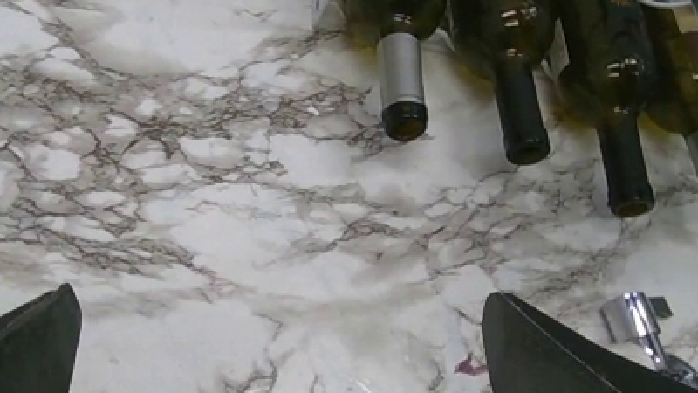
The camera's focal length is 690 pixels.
Input: Sideways, where's the wine bottle located at [501, 25] compared to the fingertips?
Output: right 0.14 m
Input: Determine the axial distance between the fingertips and the wine bottle located at [501, 25].
Output: 0.34 m
